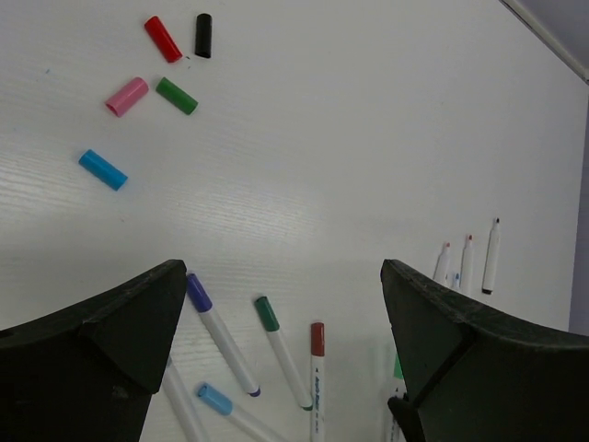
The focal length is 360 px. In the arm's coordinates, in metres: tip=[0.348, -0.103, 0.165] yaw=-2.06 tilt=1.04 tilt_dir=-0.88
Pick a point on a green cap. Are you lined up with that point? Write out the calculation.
Green cap: at (269, 319)
Going straight down, the gripper lands at: (181, 253)
Offset right in the image ≈ 0.075 m
Offset up in the image ≈ -0.060 m
Image right, in the arm's axes = (cos(yaw), sin(yaw)) = (cos(-2.06), sin(-2.06)) = (-0.470, -0.883)
Image up, in the arm's axes = (-sin(yaw), cos(yaw)) = (0.883, -0.470)
Move = offset right · image right + offset up · image up = 0.075 · (-0.470, -0.883) + (-0.060) · (0.883, -0.470) = (-0.088, -0.038) m
New position = tip + move = (0.348, -0.103) + (-0.088, -0.038) = (0.260, -0.141) m
Distance to move = √((-0.088)² + (-0.038)²) = 0.096 m
Lined up (within 0.02 m)? 0.096 ≥ 0.02, so no
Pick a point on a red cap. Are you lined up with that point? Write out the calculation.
Red cap: at (317, 329)
Going straight down, the gripper lands at: (181, 253)
Offset right in the image ≈ 0.130 m
Offset up in the image ≈ -0.076 m
Image right, in the arm's axes = (cos(yaw), sin(yaw)) = (cos(-2.06), sin(-2.06)) = (-0.470, -0.883)
Image up, in the arm's axes = (-sin(yaw), cos(yaw)) = (0.883, -0.470)
Move = offset right · image right + offset up · image up = 0.130 · (-0.470, -0.883) + (-0.076) · (0.883, -0.470) = (-0.128, -0.079) m
New position = tip + move = (0.348, -0.103) + (-0.128, -0.079) = (0.220, -0.182) m
Distance to move = √((-0.128)² + (-0.079)²) = 0.150 m
Lined up (within 0.02 m)? 0.150 ≥ 0.02, so no
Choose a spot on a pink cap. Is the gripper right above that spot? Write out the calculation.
Pink cap: at (121, 101)
Going straight down, the gripper lands at: (181, 253)
Offset right in the image ≈ -0.045 m
Offset up in the image ≈ 0.105 m
Image right, in the arm's axes = (cos(yaw), sin(yaw)) = (cos(-2.06), sin(-2.06)) = (-0.470, -0.883)
Image up, in the arm's axes = (-sin(yaw), cos(yaw)) = (0.883, -0.470)
Move = offset right · image right + offset up · image up = -0.045 · (-0.470, -0.883) + 0.105 · (0.883, -0.470) = (0.114, -0.010) m
New position = tip + move = (0.348, -0.103) + (0.114, -0.010) = (0.462, -0.113) m
Distance to move = √(0.114² + (-0.010)²) = 0.114 m
Lined up (within 0.02 m)? 0.114 ≥ 0.02, so no
